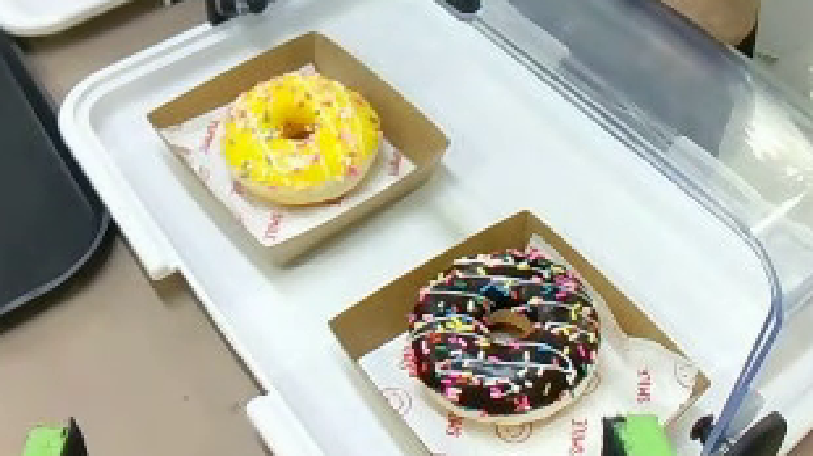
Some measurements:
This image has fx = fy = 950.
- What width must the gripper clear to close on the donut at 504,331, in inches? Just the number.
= 3.6
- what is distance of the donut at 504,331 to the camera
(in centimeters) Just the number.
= 44.6
